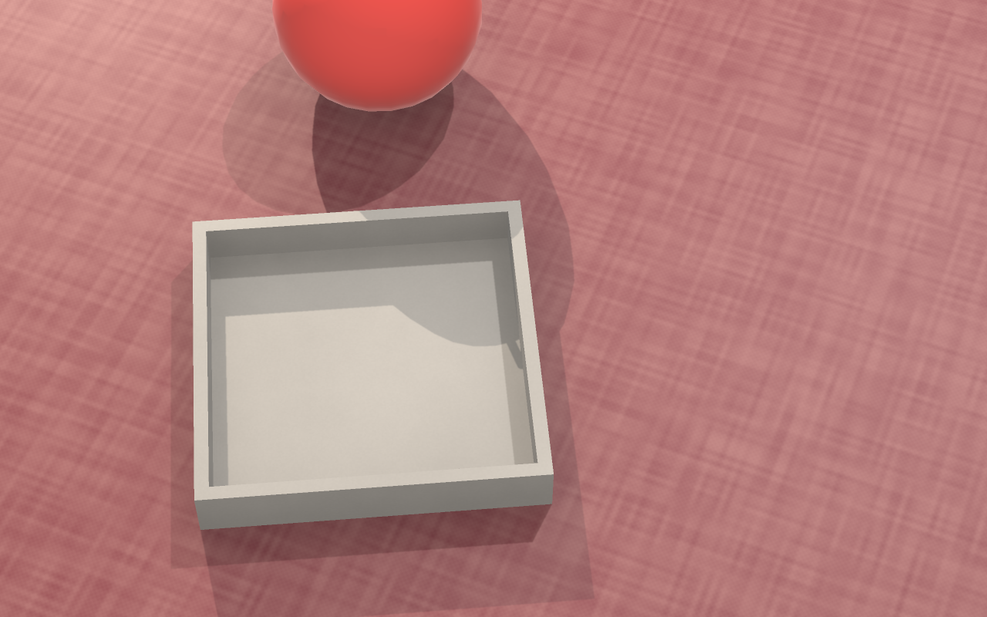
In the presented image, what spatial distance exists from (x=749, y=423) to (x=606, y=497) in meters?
0.051

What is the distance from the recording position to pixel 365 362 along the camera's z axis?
2.118 feet

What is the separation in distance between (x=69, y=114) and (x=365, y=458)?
0.561 ft

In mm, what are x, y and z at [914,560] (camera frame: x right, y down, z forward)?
(121, 72, 610)

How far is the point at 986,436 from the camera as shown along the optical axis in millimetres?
635

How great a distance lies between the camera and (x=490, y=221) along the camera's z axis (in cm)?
66.7

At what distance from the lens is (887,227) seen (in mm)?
681

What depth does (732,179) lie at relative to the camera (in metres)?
0.693

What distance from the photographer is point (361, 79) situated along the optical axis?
67.2 cm

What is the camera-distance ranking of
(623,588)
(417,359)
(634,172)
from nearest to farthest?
(623,588), (417,359), (634,172)

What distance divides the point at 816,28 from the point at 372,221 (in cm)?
17.9

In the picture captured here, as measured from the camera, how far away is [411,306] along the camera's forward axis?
65.8 cm

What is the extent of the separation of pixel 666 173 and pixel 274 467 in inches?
6.55

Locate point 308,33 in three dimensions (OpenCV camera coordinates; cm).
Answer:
(-5.8, -8.7, 66.9)

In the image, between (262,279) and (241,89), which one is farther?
(241,89)

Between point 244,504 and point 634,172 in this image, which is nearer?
point 244,504

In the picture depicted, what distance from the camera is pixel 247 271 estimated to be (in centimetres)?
66.6

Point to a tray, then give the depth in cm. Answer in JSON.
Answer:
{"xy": [365, 366], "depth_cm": 64.5}
